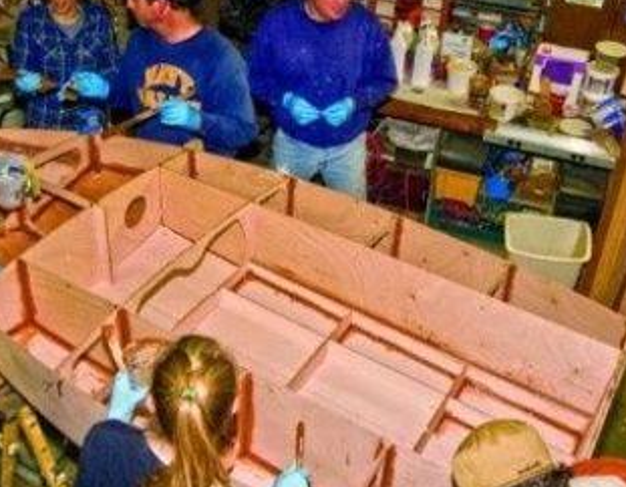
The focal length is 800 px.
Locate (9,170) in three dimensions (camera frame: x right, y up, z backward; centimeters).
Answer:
(-150, 36, -391)

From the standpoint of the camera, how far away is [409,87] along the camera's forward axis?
19.0ft

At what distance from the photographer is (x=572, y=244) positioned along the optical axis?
17.1ft

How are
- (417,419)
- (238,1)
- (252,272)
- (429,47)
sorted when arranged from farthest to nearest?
(238,1), (429,47), (252,272), (417,419)

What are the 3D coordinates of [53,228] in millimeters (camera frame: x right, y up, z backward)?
(-1302, 76, -3976)

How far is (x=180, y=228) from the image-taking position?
4.22 m

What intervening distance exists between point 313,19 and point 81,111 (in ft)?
4.93

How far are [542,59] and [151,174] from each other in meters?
3.00

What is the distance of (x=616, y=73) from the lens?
5411 mm

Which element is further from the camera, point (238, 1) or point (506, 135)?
point (238, 1)

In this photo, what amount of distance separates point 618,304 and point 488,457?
3.41 metres

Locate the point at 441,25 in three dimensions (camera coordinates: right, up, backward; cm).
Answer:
(94, 159, -584)

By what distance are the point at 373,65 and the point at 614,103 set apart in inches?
71.8

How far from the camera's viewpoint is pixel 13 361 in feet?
10.8

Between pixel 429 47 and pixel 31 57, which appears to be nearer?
pixel 31 57

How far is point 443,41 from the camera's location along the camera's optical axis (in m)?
5.81

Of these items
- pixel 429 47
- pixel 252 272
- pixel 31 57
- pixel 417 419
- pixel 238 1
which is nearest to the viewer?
pixel 417 419

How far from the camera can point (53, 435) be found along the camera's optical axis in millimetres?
4331

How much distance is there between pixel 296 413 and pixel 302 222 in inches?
43.6

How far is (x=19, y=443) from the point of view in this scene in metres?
3.93

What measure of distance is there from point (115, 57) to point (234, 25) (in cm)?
237

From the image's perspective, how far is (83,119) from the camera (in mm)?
4816

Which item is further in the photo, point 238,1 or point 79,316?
point 238,1
